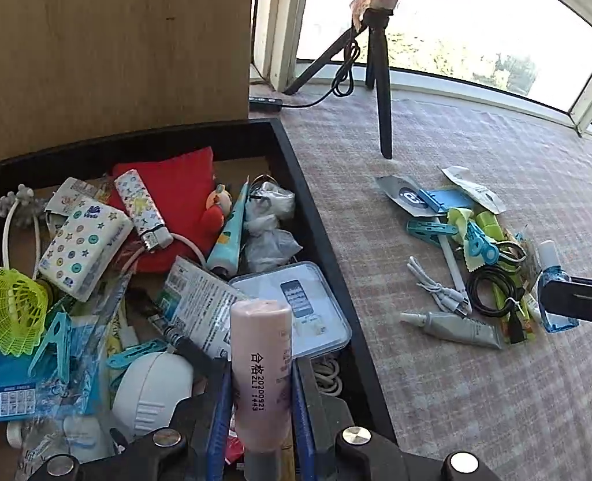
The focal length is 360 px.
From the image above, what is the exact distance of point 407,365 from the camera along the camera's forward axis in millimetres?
276

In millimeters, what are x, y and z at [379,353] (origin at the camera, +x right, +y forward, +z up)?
(70, 278, -92)

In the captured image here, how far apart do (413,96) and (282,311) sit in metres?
0.579

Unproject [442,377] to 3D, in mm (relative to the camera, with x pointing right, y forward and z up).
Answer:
(130, 274, -116)

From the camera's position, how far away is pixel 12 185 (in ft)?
0.957

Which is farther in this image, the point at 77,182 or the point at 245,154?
the point at 245,154

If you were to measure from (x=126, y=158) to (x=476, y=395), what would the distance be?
0.411m

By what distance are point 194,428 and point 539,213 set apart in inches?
21.79

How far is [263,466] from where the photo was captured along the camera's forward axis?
0.108m

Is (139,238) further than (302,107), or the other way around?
(302,107)

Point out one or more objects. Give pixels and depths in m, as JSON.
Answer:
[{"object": "pink tube", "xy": [260, 352], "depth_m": 0.105}, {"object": "black tray", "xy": [328, 253], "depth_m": 0.270}]

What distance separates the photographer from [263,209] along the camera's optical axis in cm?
28.6

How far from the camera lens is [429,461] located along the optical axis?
0.225 ft

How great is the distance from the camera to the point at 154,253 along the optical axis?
263 millimetres

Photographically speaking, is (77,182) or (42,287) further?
(77,182)

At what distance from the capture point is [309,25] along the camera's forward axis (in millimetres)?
464

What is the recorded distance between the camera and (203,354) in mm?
206

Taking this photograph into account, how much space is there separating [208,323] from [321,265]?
0.316 feet
